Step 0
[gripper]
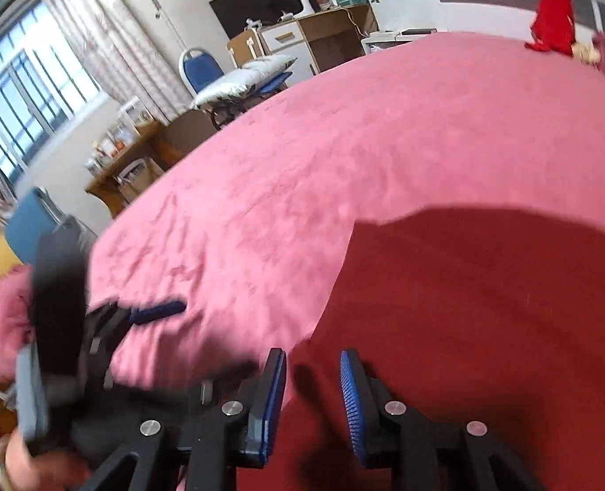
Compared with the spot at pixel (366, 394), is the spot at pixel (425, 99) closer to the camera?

No

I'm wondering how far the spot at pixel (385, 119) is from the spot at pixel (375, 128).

0.9 inches

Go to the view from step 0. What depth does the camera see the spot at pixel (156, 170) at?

49.2 inches

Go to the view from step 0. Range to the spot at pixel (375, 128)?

10.7 inches

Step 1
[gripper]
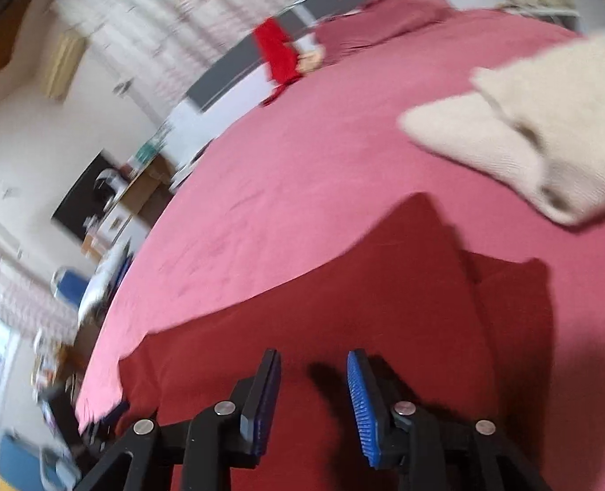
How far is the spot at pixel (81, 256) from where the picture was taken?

68.2 inches

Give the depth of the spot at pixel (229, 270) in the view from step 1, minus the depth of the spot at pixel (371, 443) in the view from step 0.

11.0 inches

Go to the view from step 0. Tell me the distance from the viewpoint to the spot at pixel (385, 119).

11.0 inches

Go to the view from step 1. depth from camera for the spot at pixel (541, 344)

3.4 inches

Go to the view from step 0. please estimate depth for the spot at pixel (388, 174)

8.2 inches

